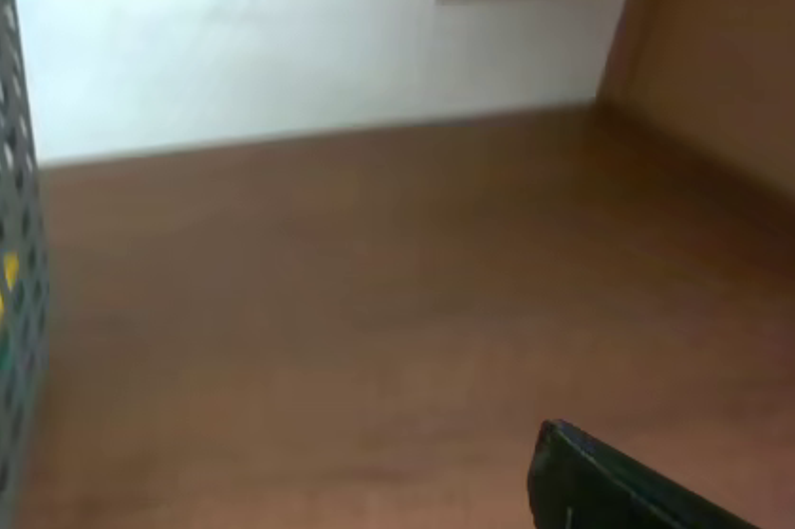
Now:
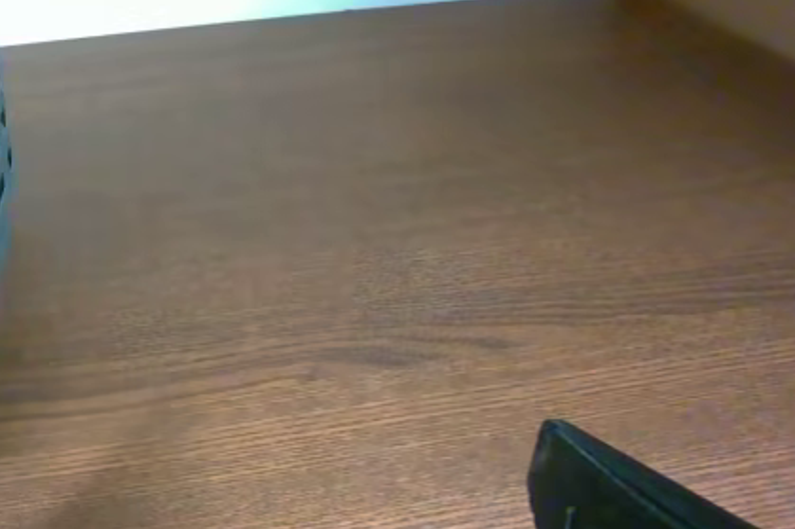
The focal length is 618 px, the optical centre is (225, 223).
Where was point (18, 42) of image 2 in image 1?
[46, 160]
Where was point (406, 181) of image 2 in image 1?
[401, 298]
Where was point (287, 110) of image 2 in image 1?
[292, 228]
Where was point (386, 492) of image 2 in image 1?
out of view
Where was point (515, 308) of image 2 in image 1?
[499, 424]
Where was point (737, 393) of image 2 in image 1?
hidden
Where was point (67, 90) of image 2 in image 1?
[92, 208]
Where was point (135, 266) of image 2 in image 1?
[157, 383]
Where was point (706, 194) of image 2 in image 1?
[675, 309]
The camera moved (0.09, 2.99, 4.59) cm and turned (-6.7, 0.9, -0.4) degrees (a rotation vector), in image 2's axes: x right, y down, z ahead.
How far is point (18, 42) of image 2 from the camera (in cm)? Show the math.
Match in image 1: (46, 160)
Lens distortion: small
With the camera's turn undone = (46, 160) rotated by (6.7, -0.9, 0.4) degrees = (33, 84)
Parallax in y = 84 - 42 = 42 px
Pixels from centre = 84 - 223 = -139 px
Depth = (focal length · move down - pixels from centre · move ahead) / parallax = (618 · 2.99 - (-139) · 4.59) / 42 = (1847.82 - (-638.01)) / 42 = 2485.83 / 42 = 59.2 cm
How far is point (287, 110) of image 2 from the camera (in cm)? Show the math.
Match in image 1: (292, 228)
Lens distortion: small
With the camera's turn undone = (292, 228) rotated by (6.7, -0.9, 0.4) degrees = (283, 156)
Parallax in y = 156 - 110 = 46 px
Pixels from centre = 156 - 223 = -67 px
Depth = (focal length · move down - pixels from centre · move ahead) / parallax = (618 · 2.99 - (-67) · 4.59) / 46 = (1847.82 - (-307.53)) / 46 = 2155.35 / 46 = 46.9 cm
